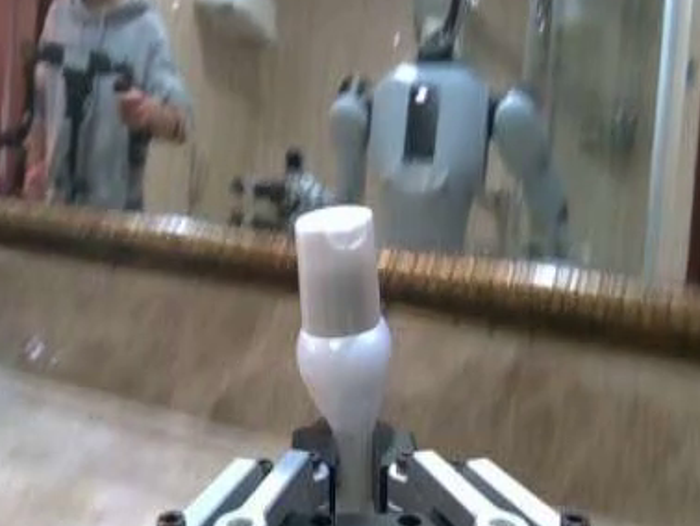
**Question:** Out of the point at (82, 289) and the point at (454, 134), which is closer in?
**Answer:** The point at (82, 289).

**Question:** Out of the point at (202, 349) and the point at (678, 458), which is closer in?
**Answer:** The point at (678, 458).

**Question:** The point at (82, 289) is how far from the point at (63, 358)?
**Answer:** 70 millimetres.

**Question:** Looking at this photo, what's the depth of the point at (226, 389)?
**Answer:** 681 millimetres.

**Question:** How far away from the viewer does the point at (63, 358) sit?
**Answer:** 743 millimetres.

**Question:** How far back from the lens is the point at (245, 419)?
**Answer:** 674 millimetres.

